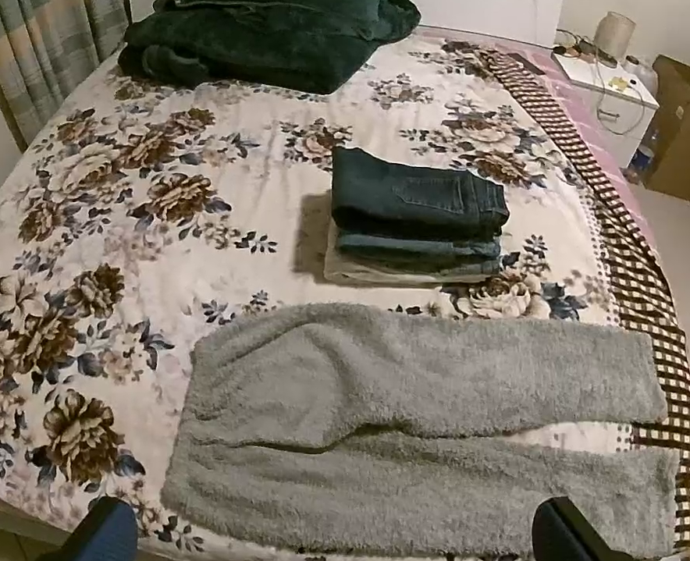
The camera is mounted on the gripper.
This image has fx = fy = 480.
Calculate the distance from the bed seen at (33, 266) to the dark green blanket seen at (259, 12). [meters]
1.022 m.
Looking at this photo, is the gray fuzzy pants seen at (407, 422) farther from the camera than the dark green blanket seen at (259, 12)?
No.
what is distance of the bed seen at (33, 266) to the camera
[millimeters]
915 mm.
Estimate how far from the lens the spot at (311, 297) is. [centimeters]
88.6 cm.
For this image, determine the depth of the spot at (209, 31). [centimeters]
131.9 cm.
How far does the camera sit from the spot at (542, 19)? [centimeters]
174.0 cm.
